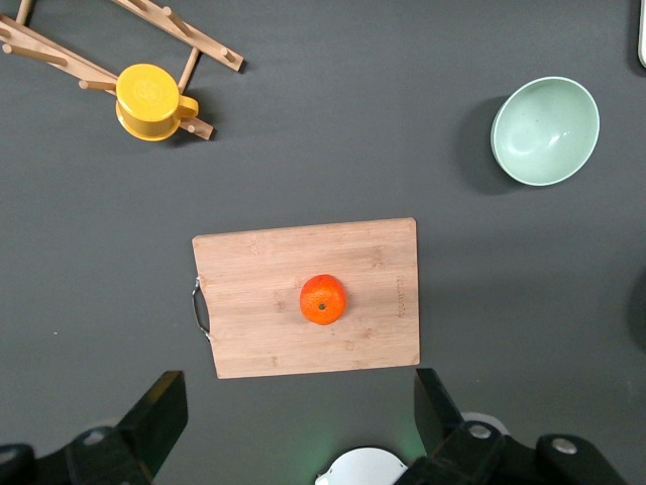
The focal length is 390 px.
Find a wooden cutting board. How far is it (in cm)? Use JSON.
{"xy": [254, 272], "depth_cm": 59.5}
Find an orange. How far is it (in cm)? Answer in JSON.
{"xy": [324, 300], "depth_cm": 54.2}
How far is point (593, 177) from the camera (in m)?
0.563
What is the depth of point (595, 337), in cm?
62.5
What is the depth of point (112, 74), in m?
0.536
